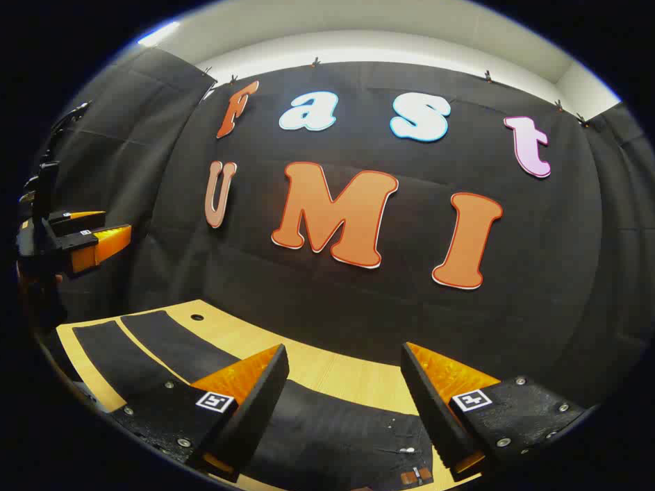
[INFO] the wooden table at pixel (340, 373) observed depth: 56.6 cm
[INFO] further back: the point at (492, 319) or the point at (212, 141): the point at (212, 141)
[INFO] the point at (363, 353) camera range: 65.9 cm
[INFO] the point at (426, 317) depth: 58.9 cm
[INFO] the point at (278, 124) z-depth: 62.3 cm
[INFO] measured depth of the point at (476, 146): 46.9 cm
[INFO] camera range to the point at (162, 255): 83.7 cm
